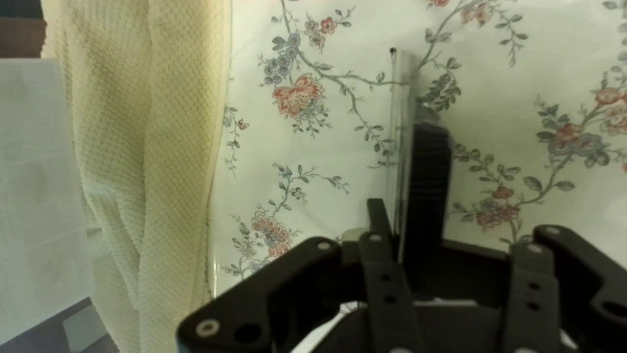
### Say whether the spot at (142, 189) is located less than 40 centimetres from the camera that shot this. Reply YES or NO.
YES

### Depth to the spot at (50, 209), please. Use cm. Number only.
20

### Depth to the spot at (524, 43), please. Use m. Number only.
0.18

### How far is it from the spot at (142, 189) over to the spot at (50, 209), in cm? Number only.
7

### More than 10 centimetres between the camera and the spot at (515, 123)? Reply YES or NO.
YES

